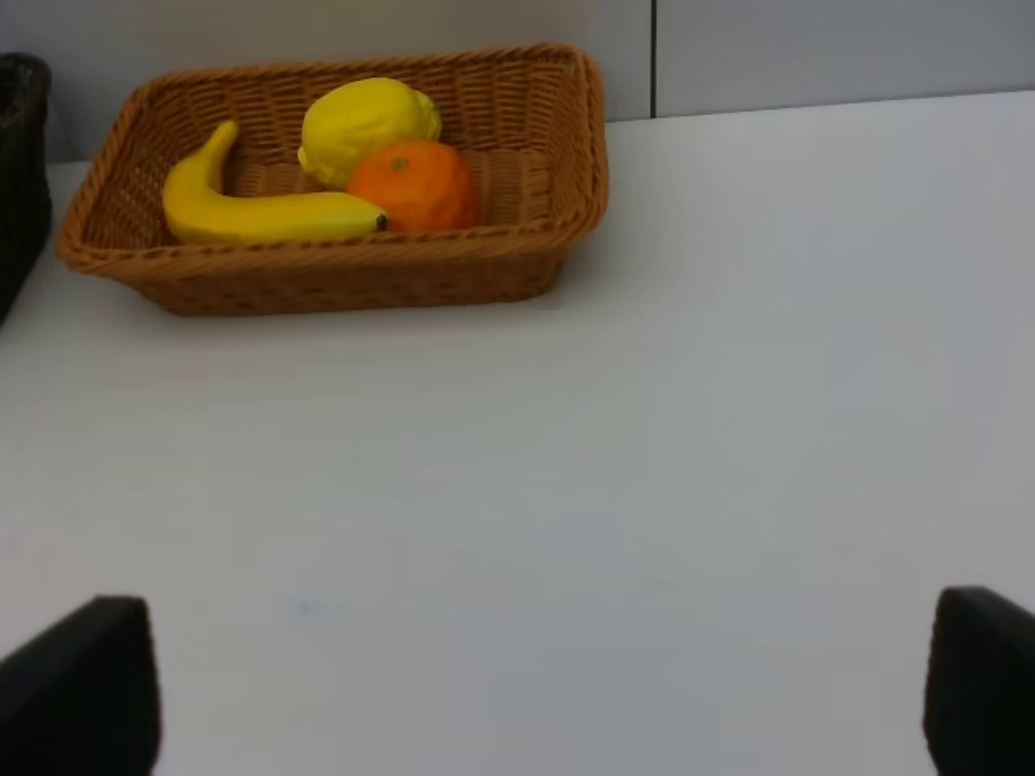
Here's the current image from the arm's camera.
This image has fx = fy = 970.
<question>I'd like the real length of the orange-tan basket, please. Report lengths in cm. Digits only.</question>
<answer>29.9</answer>
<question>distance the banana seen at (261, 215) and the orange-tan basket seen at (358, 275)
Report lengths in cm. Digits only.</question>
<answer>6.6</answer>
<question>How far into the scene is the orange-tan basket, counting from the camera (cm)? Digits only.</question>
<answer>52.9</answer>
